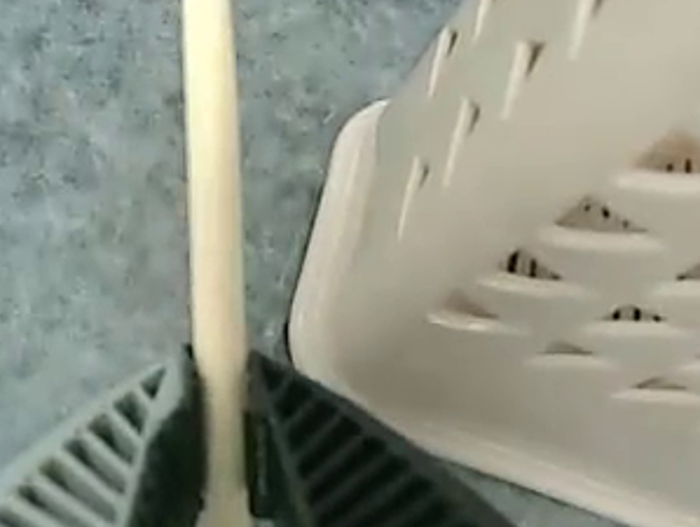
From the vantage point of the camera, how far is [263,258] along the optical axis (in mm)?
201

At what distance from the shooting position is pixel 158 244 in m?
0.192

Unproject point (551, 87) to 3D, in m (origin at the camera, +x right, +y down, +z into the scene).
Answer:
(0.023, -0.020, 0.124)

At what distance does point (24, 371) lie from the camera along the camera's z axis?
0.570 feet

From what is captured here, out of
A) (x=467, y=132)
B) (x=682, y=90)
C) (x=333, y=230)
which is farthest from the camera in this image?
(x=333, y=230)

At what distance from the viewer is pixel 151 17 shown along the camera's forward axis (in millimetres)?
209

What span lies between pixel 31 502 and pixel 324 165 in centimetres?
12.2

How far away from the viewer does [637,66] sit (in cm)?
11.1

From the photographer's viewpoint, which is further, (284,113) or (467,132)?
(284,113)

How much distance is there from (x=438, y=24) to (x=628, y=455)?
0.106 metres

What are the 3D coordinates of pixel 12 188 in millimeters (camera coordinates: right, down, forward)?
(-59, -13, 184)

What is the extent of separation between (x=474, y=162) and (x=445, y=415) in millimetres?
62

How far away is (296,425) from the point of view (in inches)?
4.68

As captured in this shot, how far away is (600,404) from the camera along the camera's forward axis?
17.1 centimetres

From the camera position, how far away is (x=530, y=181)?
0.131 metres

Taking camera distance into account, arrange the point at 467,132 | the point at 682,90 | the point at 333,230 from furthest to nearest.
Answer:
the point at 333,230, the point at 467,132, the point at 682,90

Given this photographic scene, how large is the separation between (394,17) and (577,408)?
0.102 m

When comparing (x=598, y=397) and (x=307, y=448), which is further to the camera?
(x=598, y=397)

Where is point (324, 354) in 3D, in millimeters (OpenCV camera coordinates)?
(-5, 17, 193)

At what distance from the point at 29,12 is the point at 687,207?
0.132 metres

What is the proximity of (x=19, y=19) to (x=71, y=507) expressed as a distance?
0.124 meters

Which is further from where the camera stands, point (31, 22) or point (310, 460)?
point (31, 22)

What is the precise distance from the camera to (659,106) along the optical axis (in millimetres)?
111
